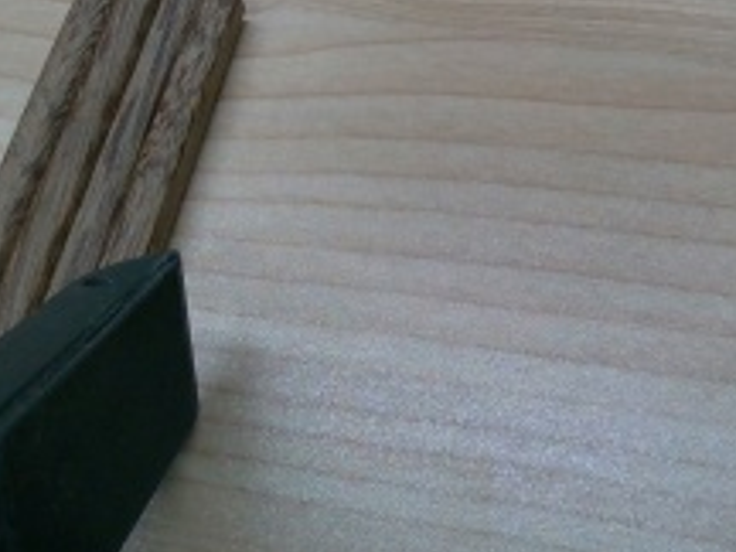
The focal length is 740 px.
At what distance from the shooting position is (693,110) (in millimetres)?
113

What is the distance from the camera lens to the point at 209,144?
122mm

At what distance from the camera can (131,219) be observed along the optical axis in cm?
11.0

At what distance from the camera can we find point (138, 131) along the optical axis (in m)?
0.12

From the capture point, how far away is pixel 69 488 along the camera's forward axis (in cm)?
6.4

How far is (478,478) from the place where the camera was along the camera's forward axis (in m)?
0.10

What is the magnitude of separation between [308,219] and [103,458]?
53 mm

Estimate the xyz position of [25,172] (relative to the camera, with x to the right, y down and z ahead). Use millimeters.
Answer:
(-51, -16, 118)

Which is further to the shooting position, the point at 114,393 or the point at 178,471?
the point at 178,471

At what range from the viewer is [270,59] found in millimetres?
128

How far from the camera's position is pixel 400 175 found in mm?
115

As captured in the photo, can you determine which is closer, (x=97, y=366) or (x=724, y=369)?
(x=97, y=366)

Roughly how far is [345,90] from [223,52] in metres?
0.02

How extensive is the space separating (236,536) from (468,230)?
0.05 metres

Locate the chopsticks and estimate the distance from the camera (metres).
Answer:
(90, 185), 0.114 metres

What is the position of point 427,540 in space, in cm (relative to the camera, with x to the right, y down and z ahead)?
(0.8, 3.2, 9.3)

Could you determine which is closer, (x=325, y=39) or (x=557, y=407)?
(x=557, y=407)
